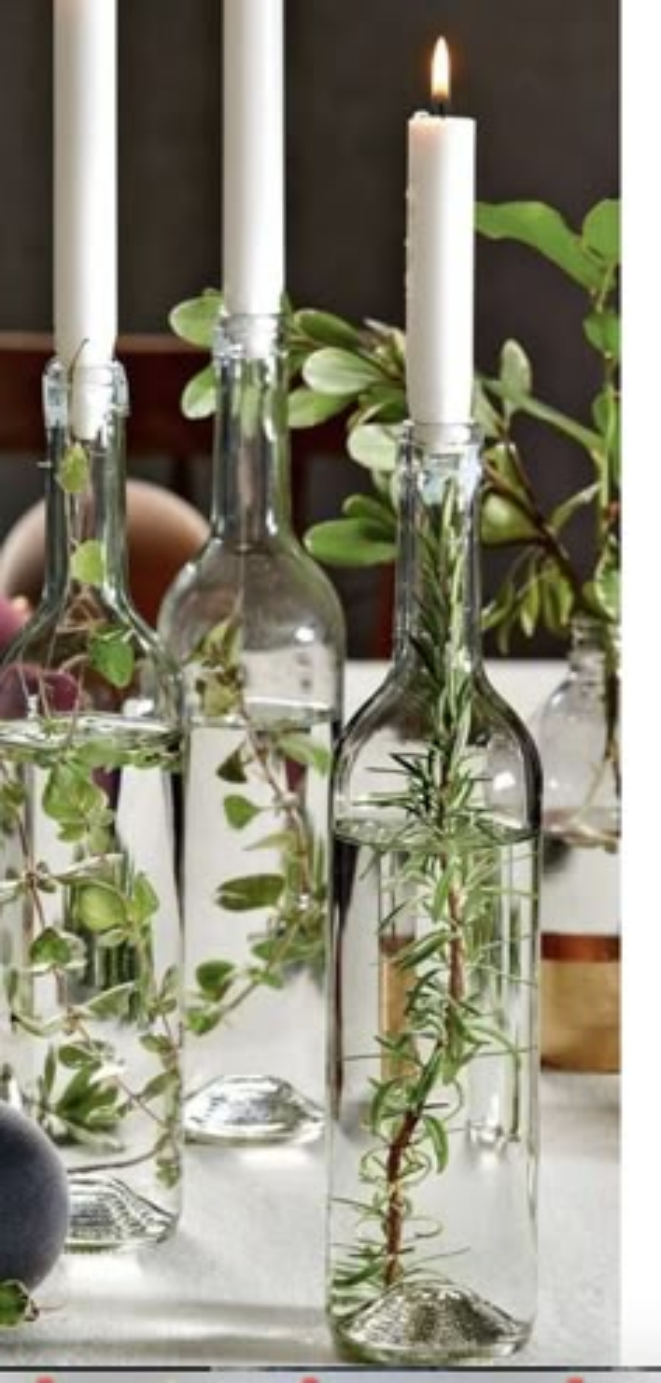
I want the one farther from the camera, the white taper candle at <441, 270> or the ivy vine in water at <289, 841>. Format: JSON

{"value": "ivy vine in water"}

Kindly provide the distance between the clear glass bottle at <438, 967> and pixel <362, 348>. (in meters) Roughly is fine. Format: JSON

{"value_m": 0.4}

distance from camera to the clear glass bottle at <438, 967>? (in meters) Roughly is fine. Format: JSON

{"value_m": 1.5}

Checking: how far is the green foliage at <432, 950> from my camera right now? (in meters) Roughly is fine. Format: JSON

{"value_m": 1.5}

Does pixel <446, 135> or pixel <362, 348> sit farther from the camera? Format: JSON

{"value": "pixel <362, 348>"}

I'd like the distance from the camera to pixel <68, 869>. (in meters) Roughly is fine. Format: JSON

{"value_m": 1.5}

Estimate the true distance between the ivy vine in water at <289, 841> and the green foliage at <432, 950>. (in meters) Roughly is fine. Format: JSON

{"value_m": 0.3}

